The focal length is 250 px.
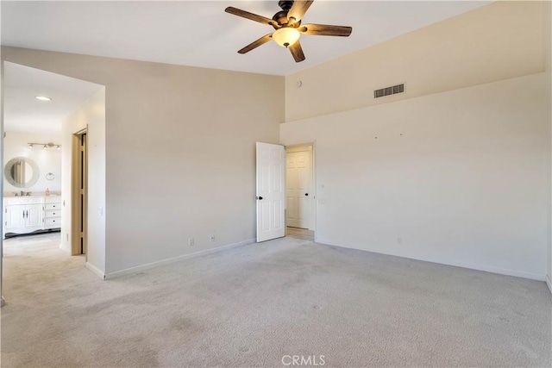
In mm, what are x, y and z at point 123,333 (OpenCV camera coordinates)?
(-1328, 1301, 2221)

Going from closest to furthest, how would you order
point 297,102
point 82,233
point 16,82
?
point 16,82
point 82,233
point 297,102

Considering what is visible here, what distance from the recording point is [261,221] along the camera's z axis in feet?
17.5

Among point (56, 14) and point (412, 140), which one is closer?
point (56, 14)

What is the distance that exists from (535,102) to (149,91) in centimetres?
525

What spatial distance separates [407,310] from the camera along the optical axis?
2553 millimetres

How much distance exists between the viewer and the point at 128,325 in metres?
2.34

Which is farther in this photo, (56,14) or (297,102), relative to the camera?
(297,102)

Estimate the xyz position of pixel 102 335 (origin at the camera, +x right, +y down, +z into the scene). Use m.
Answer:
(-1.49, 1.30, 2.18)

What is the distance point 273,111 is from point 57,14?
389 centimetres

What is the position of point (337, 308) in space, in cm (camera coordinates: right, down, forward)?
(63, 128, 261)

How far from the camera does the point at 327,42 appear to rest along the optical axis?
4.27 metres

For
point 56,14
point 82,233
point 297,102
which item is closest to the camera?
point 56,14

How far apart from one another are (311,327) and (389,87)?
4.11m

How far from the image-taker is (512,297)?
9.15ft

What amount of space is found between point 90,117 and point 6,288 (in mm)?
2472

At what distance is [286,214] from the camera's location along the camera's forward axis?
7.45 meters

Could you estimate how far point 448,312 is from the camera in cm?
251

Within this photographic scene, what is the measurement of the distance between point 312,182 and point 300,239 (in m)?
1.83

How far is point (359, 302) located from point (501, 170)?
2704 mm

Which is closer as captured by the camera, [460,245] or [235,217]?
[460,245]

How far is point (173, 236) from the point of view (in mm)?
4098

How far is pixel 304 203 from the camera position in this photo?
23.3 ft
